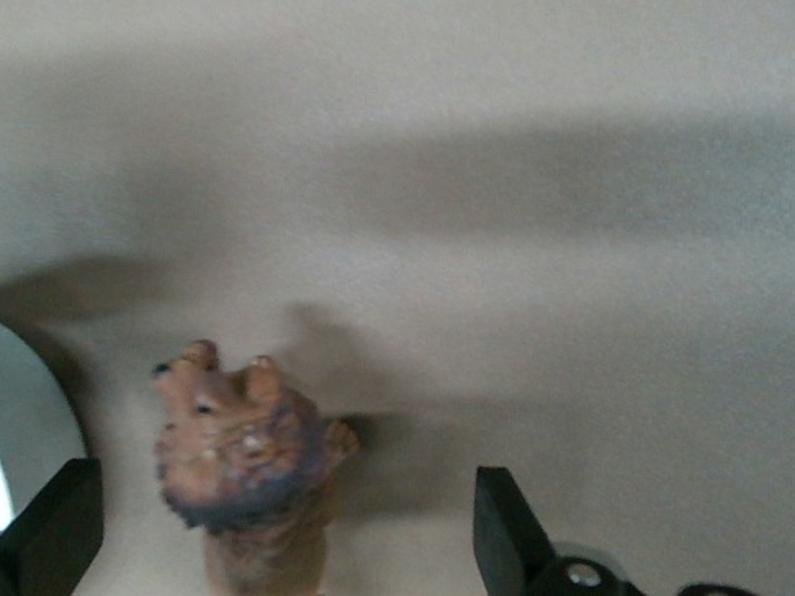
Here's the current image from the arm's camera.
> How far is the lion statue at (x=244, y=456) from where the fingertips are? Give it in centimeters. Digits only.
5.4
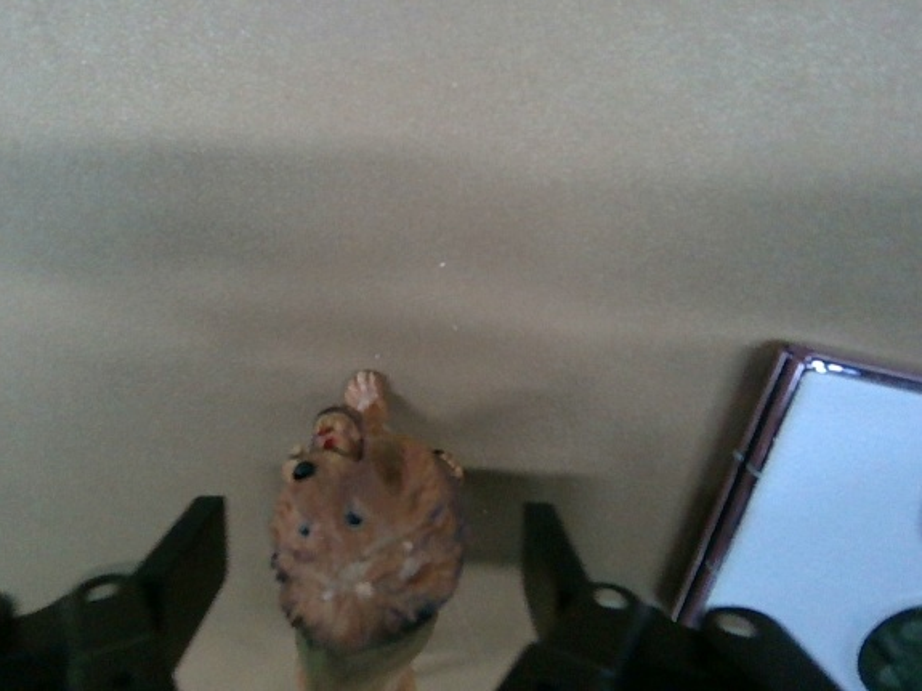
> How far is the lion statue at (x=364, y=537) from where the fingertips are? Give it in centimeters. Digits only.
8.1
